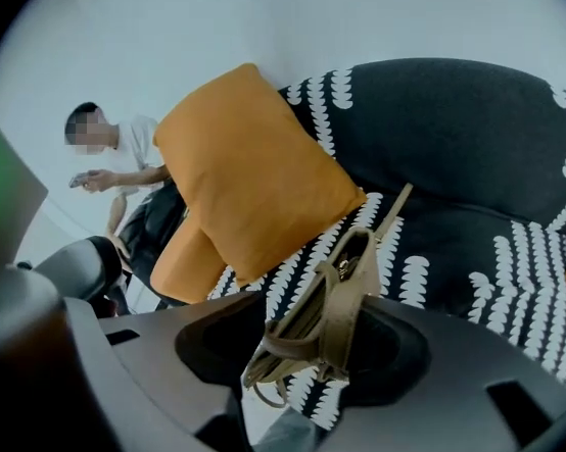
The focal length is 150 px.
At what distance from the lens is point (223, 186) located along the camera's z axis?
1.046ft

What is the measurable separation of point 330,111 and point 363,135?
0.10 metres

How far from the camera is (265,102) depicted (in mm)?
308

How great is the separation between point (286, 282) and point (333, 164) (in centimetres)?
31.2

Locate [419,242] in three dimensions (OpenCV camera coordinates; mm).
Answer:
(280, 39, 252)

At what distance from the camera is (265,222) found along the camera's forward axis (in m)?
0.34

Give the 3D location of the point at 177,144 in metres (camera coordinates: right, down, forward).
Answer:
(-0.261, -0.192, 0.311)

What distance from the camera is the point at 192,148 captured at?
30.3 cm

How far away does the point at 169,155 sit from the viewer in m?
0.33

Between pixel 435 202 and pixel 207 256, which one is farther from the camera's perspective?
pixel 207 256

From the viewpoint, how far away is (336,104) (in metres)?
0.29

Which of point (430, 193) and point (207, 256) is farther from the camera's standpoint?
point (207, 256)

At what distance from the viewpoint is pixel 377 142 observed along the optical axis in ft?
0.94

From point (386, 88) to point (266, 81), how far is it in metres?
0.32

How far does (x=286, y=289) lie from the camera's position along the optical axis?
0.36 meters

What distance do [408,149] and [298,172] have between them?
252mm

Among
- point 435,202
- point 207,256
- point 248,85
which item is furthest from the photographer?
point 207,256

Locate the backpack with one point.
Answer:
(341, 296)
